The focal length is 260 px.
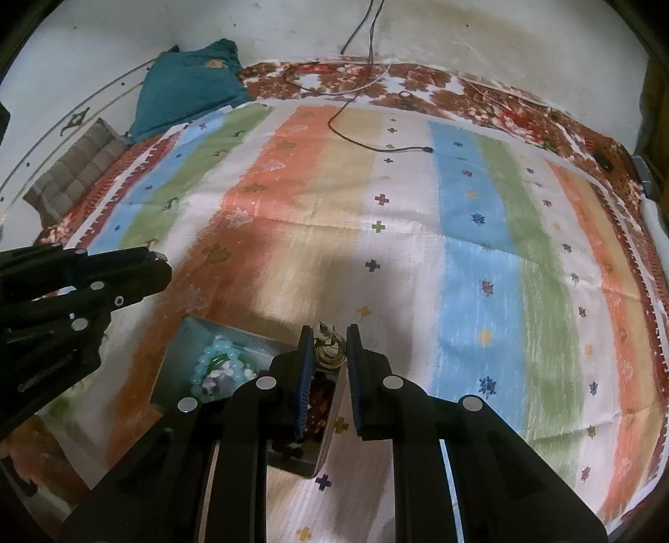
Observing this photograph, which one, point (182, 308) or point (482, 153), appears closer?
point (182, 308)

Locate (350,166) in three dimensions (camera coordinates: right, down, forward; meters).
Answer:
(0.027, -0.174, 0.393)

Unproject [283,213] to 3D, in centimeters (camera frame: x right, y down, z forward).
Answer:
(-6.8, -8.1, 33.7)

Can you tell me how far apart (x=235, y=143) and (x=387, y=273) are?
16.36 inches

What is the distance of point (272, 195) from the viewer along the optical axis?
357 millimetres

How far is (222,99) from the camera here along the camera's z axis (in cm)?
57.8

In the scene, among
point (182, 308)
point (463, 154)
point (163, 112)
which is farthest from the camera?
point (163, 112)

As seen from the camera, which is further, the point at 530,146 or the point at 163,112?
the point at 163,112

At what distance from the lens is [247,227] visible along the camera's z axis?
325 mm

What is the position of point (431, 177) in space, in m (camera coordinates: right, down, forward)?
(0.156, -0.154, 0.372)

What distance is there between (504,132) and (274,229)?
0.65 meters

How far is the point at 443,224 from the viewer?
315 mm

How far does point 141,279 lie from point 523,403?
32.9 cm

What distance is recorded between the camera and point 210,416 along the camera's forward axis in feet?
0.21

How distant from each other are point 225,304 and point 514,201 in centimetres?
46.2

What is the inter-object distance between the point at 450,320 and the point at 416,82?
0.74m

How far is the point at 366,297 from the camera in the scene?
266mm

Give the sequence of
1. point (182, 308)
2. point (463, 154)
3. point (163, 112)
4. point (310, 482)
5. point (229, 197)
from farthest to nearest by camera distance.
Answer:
point (163, 112)
point (463, 154)
point (229, 197)
point (182, 308)
point (310, 482)

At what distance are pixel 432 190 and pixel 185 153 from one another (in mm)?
522

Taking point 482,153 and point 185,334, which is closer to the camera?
point 185,334

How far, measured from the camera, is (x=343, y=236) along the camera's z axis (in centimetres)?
31.1

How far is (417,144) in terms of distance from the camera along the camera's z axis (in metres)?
0.43

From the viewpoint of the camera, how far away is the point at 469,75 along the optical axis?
59.1 centimetres
